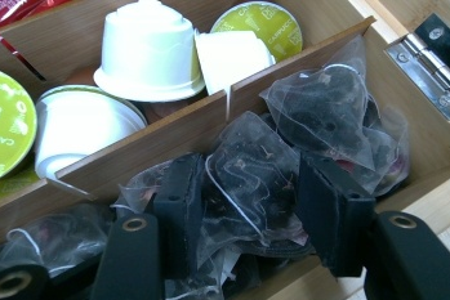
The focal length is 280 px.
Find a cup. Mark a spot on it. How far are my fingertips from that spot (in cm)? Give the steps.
Where the fingertips would meet: pixel (248, 170), depth ≈ 11.2 cm
Cup: pixel (147, 72), depth ≈ 11.7 cm
Ahead = object depth − fingertip depth = 11.7 − 11.2 = 0.5 cm
Right of the fingertips ≈ -4.2 cm
Down from the fingertips ≈ -4.1 cm
Straight-line distance = √(ahead² + right² + down²) = √(0.5² + (-4.2)² + (-4.1)²) = 5.9 cm
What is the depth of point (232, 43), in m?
0.127
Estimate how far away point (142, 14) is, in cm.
11.7
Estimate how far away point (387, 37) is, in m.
0.115
